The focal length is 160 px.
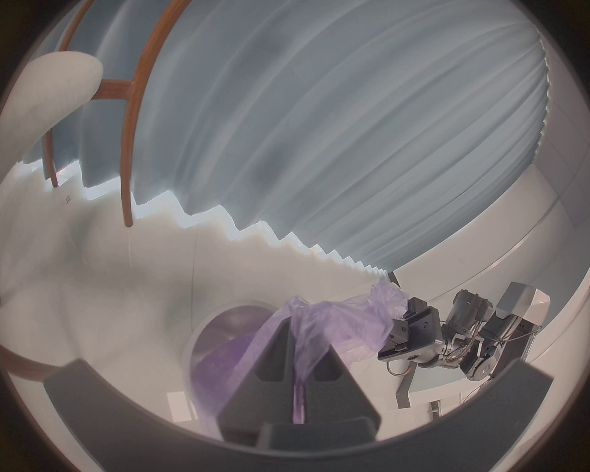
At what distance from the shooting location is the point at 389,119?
39.4 centimetres

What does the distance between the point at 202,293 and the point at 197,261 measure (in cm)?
10.4

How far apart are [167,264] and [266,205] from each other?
361 mm

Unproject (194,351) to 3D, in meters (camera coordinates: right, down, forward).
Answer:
(-0.138, 0.158, 0.165)

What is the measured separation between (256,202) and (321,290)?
21.56 inches

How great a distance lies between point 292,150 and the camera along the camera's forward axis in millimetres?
395

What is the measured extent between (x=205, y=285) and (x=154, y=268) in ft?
0.522

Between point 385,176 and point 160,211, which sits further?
point 385,176

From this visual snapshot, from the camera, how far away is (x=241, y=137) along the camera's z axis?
337 mm

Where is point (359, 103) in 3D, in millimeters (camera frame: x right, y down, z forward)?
(154, -315, 290)

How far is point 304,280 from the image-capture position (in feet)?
2.448

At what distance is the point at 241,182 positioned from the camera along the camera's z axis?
1.660ft

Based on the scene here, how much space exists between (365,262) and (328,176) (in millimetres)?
952

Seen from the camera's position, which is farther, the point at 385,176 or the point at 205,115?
the point at 385,176

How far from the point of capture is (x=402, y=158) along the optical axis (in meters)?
0.512

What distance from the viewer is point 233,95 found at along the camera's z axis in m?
0.263

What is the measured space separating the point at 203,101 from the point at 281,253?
0.639 meters

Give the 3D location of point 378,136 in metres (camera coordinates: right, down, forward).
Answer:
(0.274, -0.327, 0.429)

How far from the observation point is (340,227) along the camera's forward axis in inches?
29.49

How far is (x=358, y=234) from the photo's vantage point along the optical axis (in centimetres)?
90.1

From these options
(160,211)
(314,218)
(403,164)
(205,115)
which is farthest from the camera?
(314,218)

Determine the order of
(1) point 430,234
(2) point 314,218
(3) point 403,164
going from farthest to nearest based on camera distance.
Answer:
(1) point 430,234
(2) point 314,218
(3) point 403,164

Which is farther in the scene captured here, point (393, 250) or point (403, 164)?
point (393, 250)
